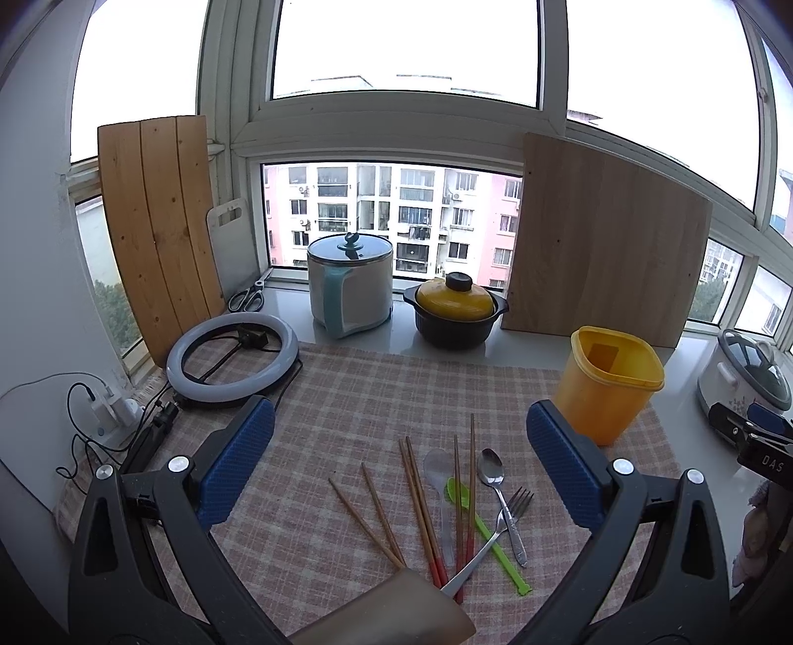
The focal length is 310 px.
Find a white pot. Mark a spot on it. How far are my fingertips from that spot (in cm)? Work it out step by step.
Where the fingertips would meet: at (397, 393), depth ≈ 13.1 cm
White pot: at (350, 283), depth ≈ 51.6 cm
Forward = object depth - fingertip depth = 51.6 - 13.1 = 38.5 cm
Right of the fingertips ≈ -8.1 cm
Down from the fingertips ≈ -8.6 cm
Straight-line distance = √(forward² + right² + down²) = √(38.5² + (-8.1)² + (-8.6)²) = 40.3 cm
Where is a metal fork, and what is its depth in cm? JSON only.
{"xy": [516, 501], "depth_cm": 29.6}
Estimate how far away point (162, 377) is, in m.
0.43
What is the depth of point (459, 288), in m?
0.54
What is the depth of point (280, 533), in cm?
25.2
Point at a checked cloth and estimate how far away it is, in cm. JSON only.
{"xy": [347, 397], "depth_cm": 44.5}
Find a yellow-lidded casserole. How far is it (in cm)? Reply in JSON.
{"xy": [456, 310], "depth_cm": 51.9}
